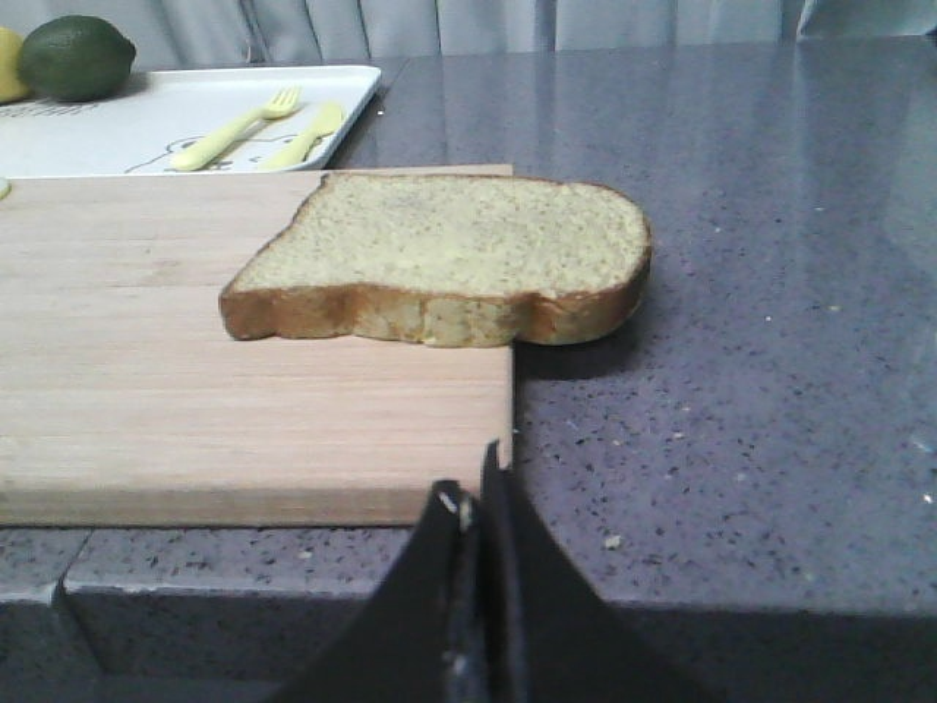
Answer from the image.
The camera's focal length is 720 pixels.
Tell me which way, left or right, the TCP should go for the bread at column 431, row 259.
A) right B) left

B) left

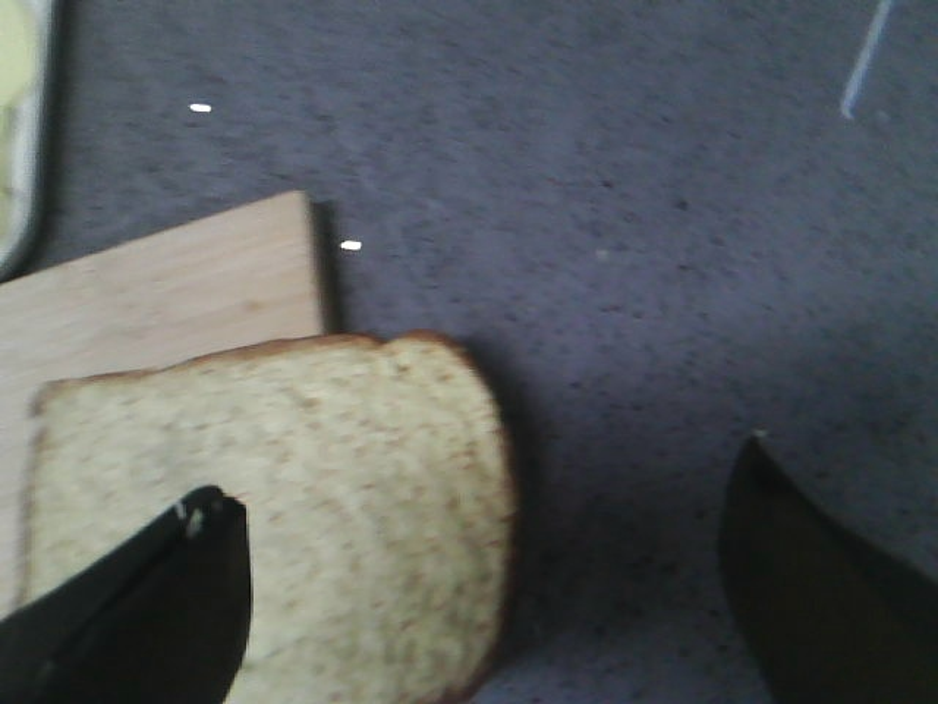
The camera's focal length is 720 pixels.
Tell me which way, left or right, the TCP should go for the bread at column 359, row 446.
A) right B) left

B) left

